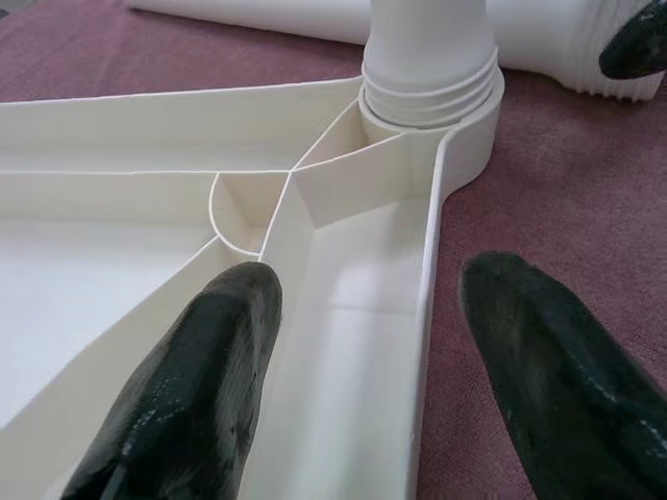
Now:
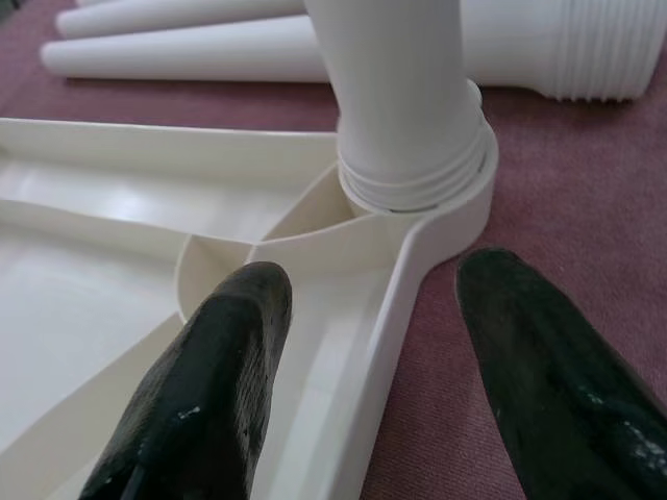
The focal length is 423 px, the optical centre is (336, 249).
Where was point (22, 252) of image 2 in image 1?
[31, 166]
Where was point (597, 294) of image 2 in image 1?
hidden
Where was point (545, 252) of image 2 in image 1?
hidden
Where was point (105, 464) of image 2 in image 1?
on the gripper
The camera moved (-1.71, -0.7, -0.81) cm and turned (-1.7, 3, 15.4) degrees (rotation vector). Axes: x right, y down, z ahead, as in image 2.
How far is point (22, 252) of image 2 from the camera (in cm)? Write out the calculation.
Match in image 1: (31, 166)
Lens distortion: small
Without the rotation = (31, 166) rotated by (1.7, -3, -15.4) degrees = (-19, 240)
Parallax in x = -19 - 22 = -41 px
Pixels from centre = -19 - 336 = -355 px
Depth = (focal length * move right - pixels from centre * move ahead) / parallax = (423 * (-1.71) - (-355) * (-0.81)) / (-41) = (-723.33 - 287.55) / (-41) = -1010.88 / (-41) = 24.7 cm
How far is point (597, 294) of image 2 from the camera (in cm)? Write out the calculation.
Match in image 1: hidden, so can't triangulate
Depth by eye ~ 13.0 cm
